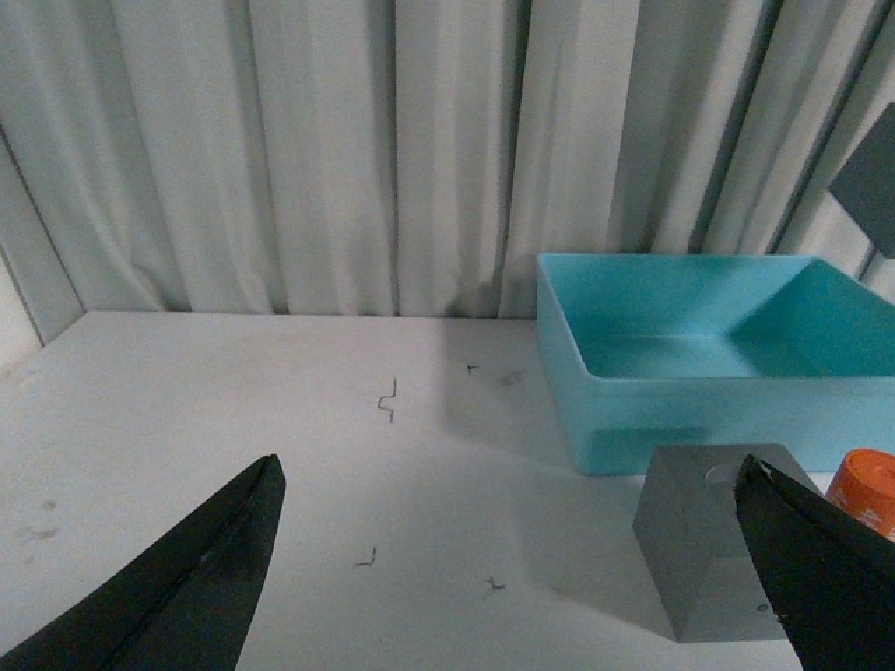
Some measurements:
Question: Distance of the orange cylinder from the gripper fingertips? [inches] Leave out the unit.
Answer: 13.9

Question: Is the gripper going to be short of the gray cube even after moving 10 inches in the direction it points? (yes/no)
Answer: no

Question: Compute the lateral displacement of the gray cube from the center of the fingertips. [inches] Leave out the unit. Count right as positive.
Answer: +5.1

